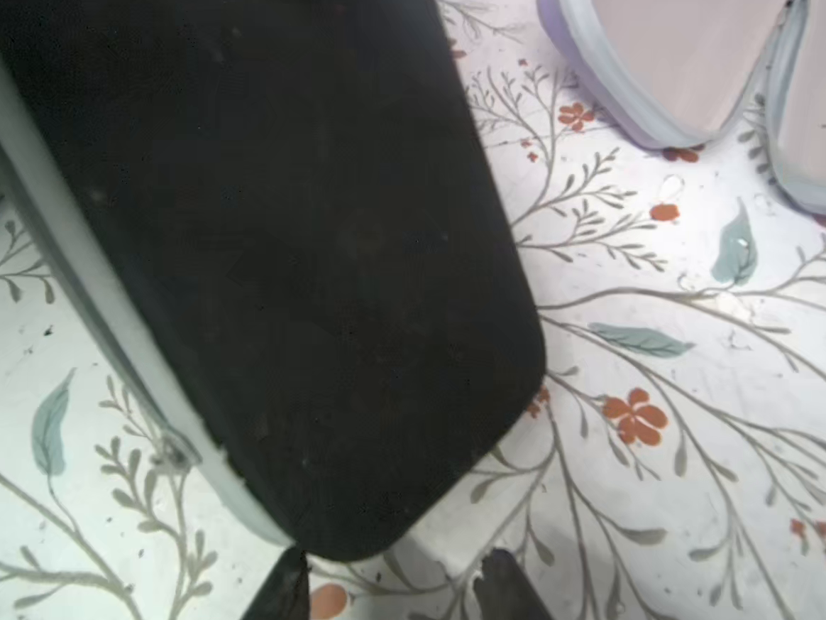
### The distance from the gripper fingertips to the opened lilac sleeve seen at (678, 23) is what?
Estimated at 20.1cm.

